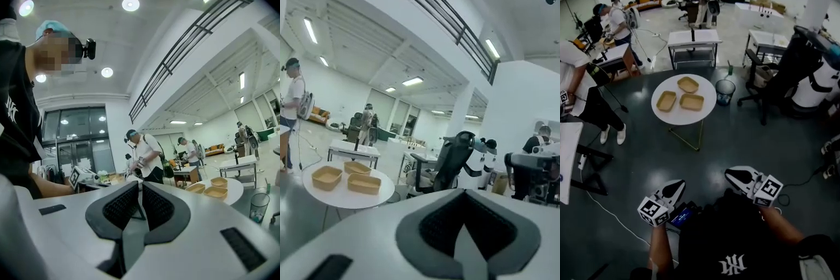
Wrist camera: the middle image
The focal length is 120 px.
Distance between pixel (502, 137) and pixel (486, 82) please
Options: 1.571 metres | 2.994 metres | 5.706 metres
1.571 metres
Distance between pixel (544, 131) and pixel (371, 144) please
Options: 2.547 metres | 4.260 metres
4.260 metres
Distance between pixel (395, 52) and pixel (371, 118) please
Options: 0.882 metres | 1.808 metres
1.808 metres
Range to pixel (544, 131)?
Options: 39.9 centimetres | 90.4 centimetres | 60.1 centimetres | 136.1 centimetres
136.1 centimetres
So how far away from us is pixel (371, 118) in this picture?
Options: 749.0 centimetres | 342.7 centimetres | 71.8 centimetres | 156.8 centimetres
342.7 centimetres
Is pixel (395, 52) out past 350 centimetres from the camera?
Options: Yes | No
No
